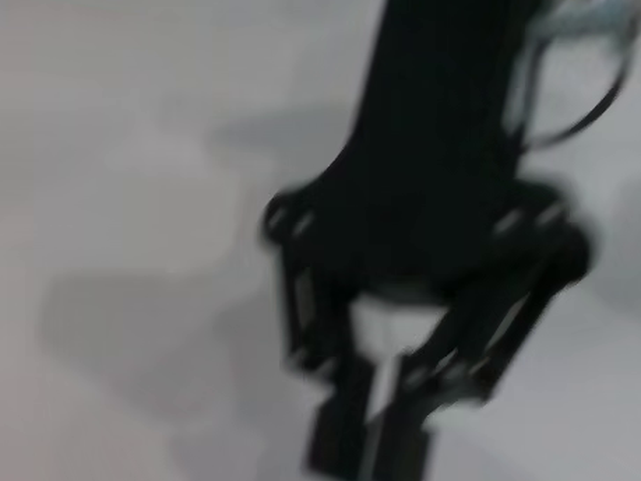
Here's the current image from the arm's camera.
Q1. What distance is pixel (636, 438) from the camera at?
Options: 1017mm | 433mm | 283mm | 664mm
A1. 283mm

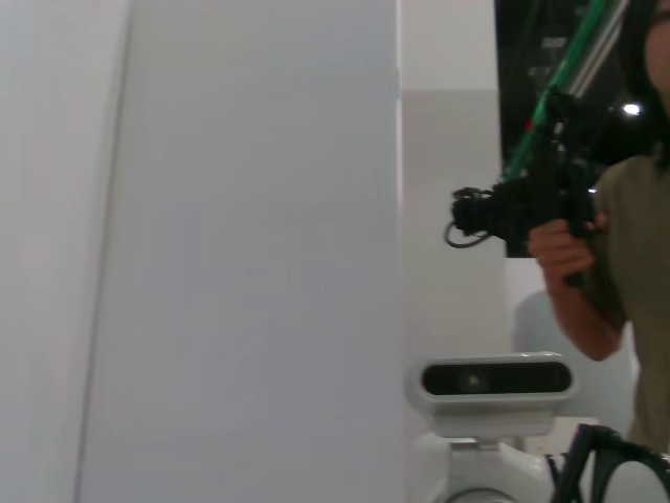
Q2. What distance is pixel (113, 227) from the camera at?
Options: 791mm | 1182mm
A2. 791mm

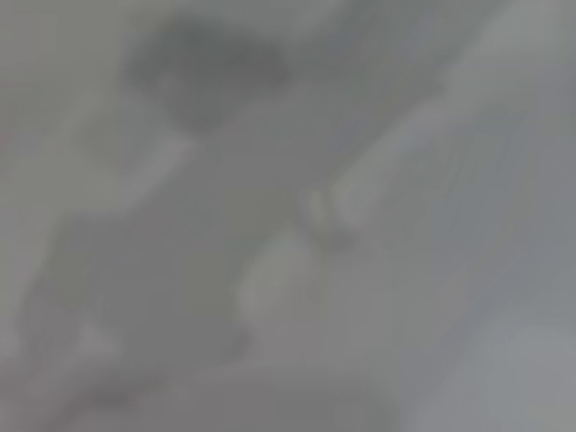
Q3. What distance is pixel (344, 396) from the camera at?
Options: 501mm | 291mm
A3. 291mm

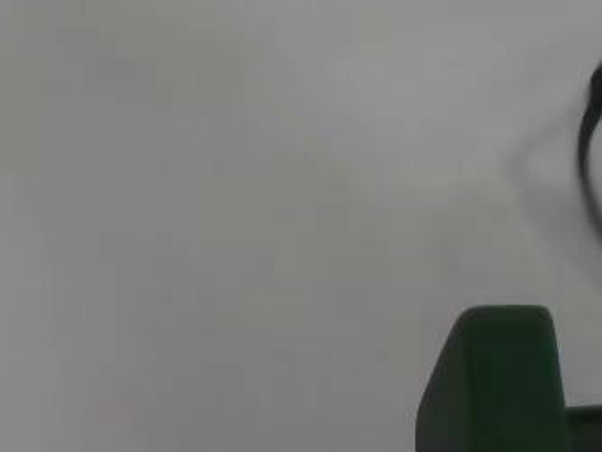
Q4. What distance is pixel (151, 55) from the camera at?
Options: 750mm | 360mm
A4. 360mm

